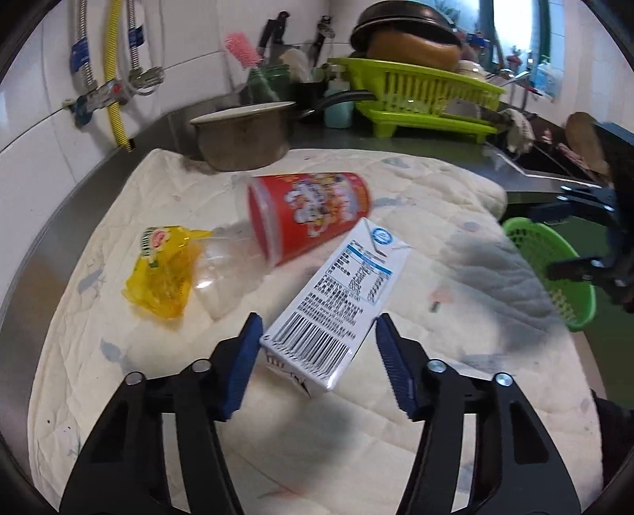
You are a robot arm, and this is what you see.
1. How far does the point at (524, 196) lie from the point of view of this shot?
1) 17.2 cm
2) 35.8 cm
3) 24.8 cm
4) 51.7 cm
2) 35.8 cm
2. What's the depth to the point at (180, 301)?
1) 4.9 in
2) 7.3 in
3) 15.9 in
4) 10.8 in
2) 7.3 in
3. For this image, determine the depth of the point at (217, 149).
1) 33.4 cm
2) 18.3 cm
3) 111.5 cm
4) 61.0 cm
1) 33.4 cm
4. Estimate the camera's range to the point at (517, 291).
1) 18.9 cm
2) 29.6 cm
1) 18.9 cm
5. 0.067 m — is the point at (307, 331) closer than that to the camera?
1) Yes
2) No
2) No
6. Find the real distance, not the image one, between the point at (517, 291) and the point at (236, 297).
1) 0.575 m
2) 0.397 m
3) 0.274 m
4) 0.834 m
3) 0.274 m
